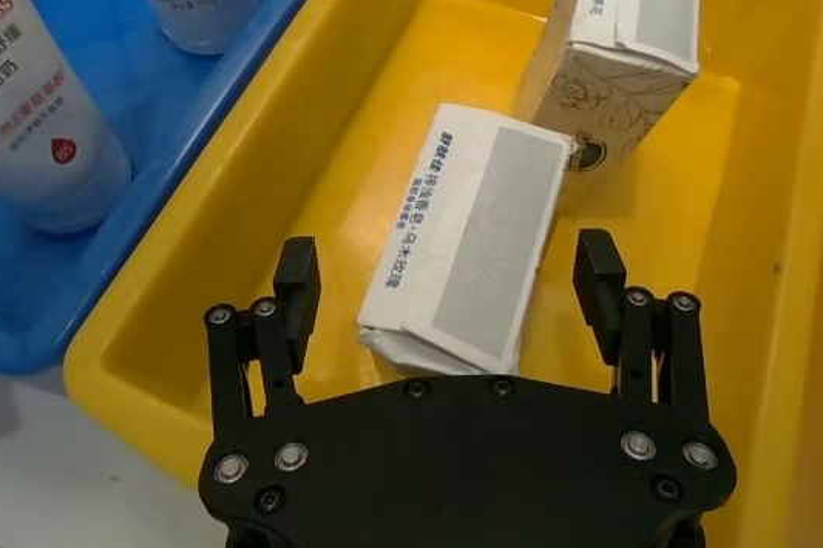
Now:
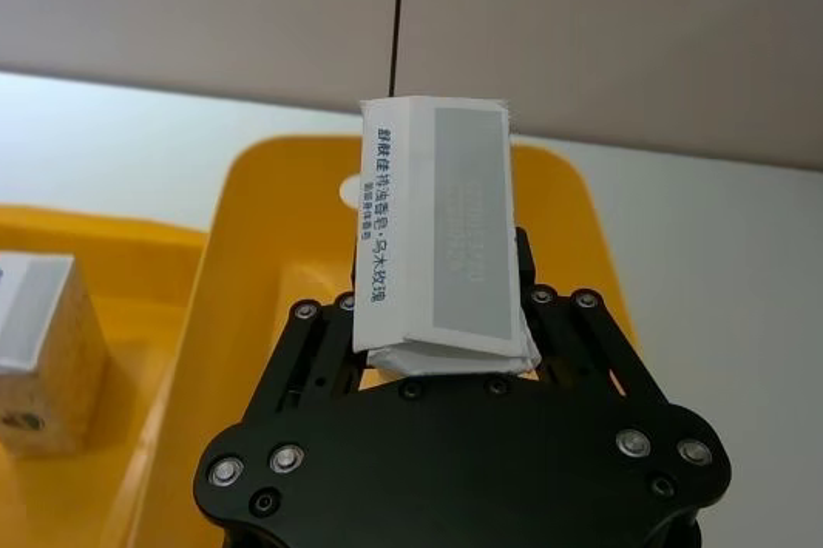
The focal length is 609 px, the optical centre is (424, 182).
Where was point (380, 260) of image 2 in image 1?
moved
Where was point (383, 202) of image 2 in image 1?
moved
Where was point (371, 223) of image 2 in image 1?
moved
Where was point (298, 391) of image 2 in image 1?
on the gripper
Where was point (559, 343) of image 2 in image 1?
on the gripper
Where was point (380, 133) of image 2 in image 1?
moved
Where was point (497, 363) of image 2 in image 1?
moved
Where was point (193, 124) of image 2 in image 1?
out of view
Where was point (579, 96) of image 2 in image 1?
out of view
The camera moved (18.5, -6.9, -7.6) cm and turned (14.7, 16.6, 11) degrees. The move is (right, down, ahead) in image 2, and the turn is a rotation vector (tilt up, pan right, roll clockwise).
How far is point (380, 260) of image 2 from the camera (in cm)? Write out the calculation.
Same point in image 1: it moved, so can't triangulate
Estimated depth: about 13.4 cm
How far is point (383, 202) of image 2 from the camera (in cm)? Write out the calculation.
Same point in image 1: it moved, so can't triangulate
Estimated depth: about 13.9 cm
